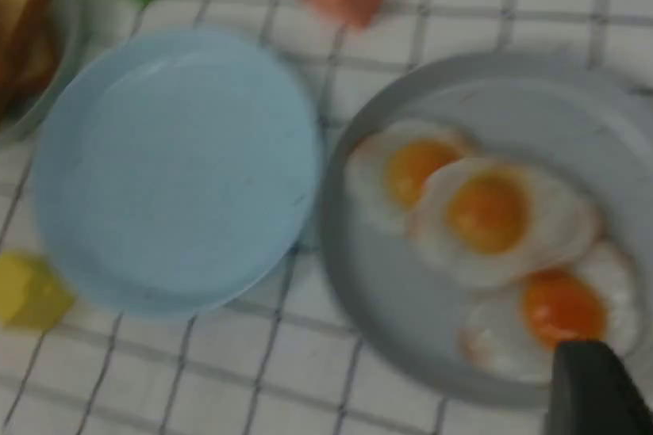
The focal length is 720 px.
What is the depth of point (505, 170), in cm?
35.6
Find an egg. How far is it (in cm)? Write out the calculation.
Pixel: (504, 222)
Edges: (425, 186), (569, 261)
Span in pixels = √((569 − 425)² + (261 − 186)²) = 162 px
Real span ≈ 7.9 cm
Distance from the camera = focal length × real span / span in pixels = 720 × 7.9 / 162 = 35.1 cm
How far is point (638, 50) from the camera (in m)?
0.369
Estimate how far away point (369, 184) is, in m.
0.381
